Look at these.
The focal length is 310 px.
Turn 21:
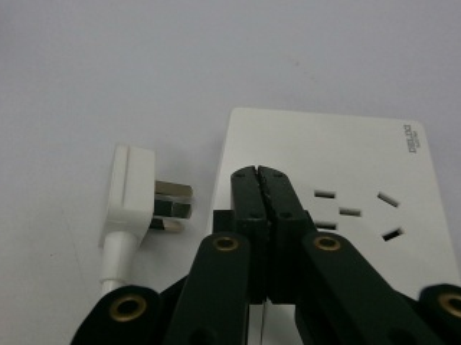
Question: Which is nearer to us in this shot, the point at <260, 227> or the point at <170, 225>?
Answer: the point at <260, 227>

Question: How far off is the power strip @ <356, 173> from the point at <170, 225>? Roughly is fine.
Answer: 8 centimetres

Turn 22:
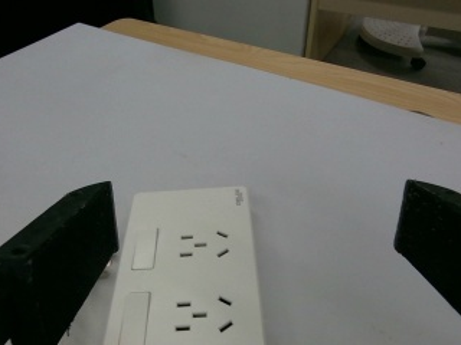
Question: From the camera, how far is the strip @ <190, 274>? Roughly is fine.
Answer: 19 centimetres

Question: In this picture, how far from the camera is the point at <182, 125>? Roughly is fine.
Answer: 33 centimetres

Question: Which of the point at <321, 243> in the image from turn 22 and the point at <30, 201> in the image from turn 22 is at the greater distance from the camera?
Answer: the point at <30, 201> in the image from turn 22

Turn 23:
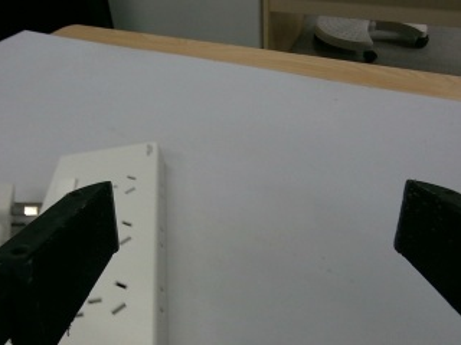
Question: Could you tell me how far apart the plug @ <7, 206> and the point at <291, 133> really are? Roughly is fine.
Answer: 24 centimetres

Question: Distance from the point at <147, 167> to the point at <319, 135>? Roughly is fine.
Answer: 16 centimetres

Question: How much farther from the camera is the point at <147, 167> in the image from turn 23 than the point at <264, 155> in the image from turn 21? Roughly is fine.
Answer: 12 centimetres

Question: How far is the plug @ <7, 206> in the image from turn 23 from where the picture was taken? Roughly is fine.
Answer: 22 centimetres

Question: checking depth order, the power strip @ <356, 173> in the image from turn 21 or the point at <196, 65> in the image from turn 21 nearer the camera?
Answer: the power strip @ <356, 173> in the image from turn 21

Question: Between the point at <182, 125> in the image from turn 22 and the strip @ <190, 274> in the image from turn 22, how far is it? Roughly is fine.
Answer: 18 centimetres

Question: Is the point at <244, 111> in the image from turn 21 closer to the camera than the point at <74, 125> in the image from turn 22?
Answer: yes

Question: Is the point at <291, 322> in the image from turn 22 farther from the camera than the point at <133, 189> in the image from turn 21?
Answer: yes

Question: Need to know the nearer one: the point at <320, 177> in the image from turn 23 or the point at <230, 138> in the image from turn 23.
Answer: the point at <320, 177> in the image from turn 23

